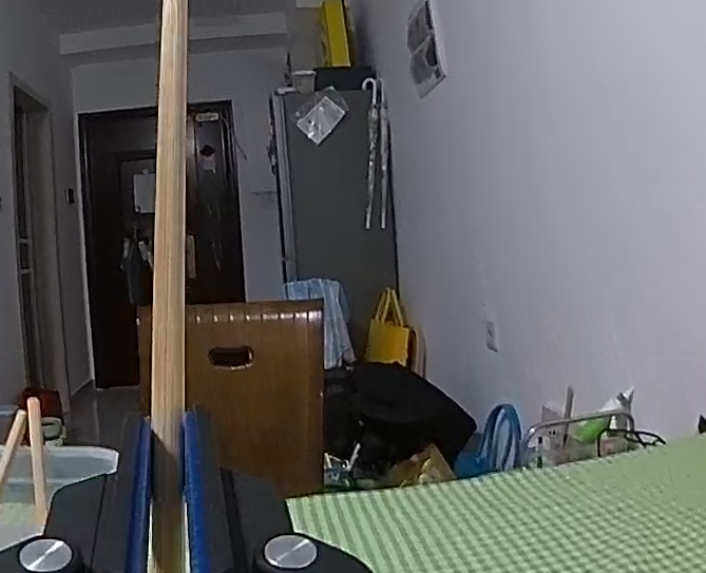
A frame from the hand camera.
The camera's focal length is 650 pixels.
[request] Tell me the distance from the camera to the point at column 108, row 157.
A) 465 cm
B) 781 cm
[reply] A
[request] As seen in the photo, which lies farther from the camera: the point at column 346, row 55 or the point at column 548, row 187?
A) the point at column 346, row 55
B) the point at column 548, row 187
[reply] A
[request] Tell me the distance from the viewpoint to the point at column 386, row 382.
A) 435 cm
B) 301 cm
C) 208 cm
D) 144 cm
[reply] C
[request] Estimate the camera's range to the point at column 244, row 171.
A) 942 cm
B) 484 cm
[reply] B
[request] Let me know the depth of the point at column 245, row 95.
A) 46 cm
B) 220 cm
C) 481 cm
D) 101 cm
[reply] C
